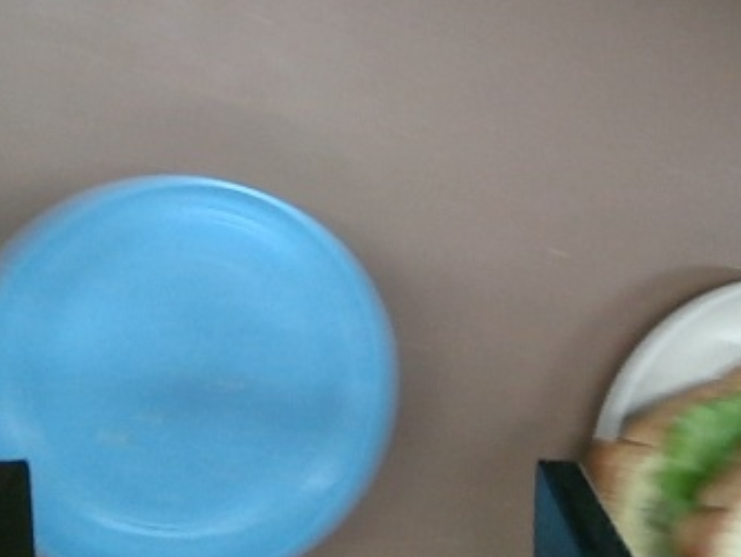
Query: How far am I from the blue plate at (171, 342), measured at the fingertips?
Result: Approximately 10.6 in
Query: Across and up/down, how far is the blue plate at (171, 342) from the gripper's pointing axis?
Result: Left: 2.9 in; down: 2.1 in
